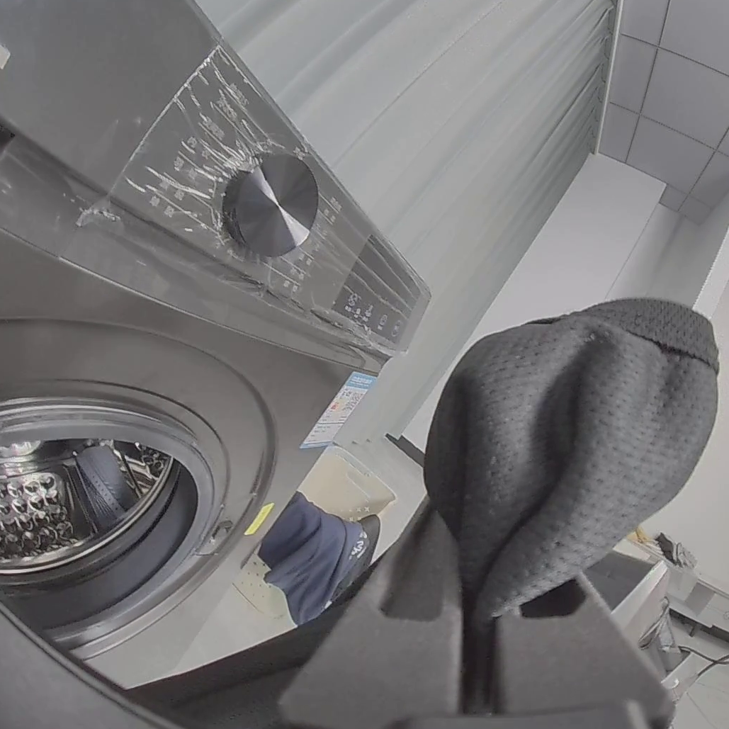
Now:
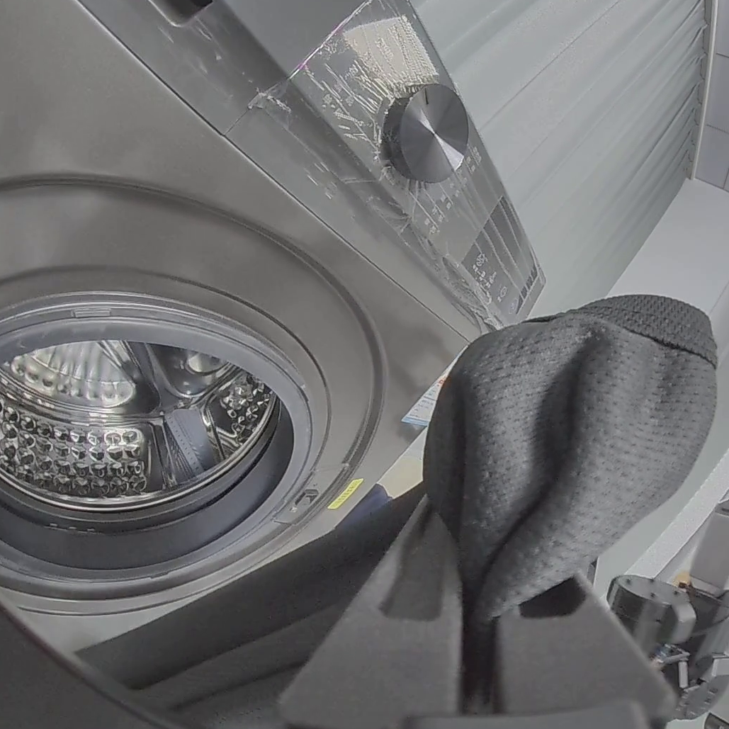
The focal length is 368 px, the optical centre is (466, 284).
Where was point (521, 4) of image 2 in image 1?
out of view
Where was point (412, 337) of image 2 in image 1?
[294, 381]
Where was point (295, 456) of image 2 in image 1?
[201, 498]
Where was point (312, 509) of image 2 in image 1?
[230, 538]
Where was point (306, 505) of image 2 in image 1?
[223, 535]
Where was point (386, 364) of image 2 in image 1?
[272, 407]
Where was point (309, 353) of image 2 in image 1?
[194, 413]
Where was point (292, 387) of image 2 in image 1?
[182, 446]
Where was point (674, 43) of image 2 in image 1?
[579, 25]
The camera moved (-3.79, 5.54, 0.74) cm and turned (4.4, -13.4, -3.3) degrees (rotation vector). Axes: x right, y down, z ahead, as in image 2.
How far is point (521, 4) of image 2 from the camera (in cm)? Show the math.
In image 1: out of view, so can't triangulate
Depth ≈ 78.7 cm
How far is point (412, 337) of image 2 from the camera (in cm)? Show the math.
In image 1: (294, 381)
Lens distortion: too large to triangulate
Depth ≈ 31.7 cm
